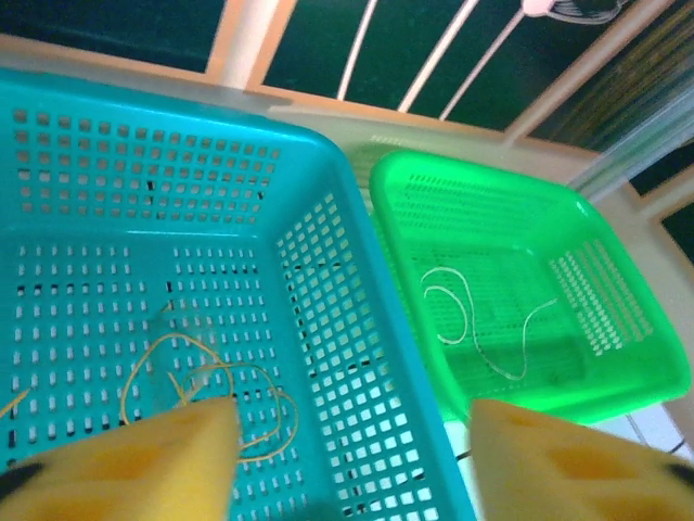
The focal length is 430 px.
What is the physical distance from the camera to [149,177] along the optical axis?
0.993 feet

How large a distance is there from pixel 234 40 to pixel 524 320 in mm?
425

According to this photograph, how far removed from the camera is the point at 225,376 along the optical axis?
0.306 meters

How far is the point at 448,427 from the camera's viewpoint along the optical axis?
38.4cm

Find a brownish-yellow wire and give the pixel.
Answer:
(229,376)

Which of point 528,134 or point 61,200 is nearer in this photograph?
point 61,200

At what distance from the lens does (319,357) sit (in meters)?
0.320

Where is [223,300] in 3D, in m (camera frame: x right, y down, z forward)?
(-0.095, 0.029, 0.336)

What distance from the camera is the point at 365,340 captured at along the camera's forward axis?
0.288 m

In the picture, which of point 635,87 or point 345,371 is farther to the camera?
point 635,87

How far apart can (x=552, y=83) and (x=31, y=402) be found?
0.524m

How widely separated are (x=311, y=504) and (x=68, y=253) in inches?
9.55

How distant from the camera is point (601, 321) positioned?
0.532 metres

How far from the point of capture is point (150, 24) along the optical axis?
0.259 m

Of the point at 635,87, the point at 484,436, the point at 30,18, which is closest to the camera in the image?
the point at 484,436

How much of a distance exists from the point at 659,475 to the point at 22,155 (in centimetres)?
32.6

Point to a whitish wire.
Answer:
(473, 322)

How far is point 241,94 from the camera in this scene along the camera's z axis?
32.8cm

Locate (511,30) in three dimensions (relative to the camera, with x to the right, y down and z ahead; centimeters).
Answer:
(14.3, -19.9, 36.4)
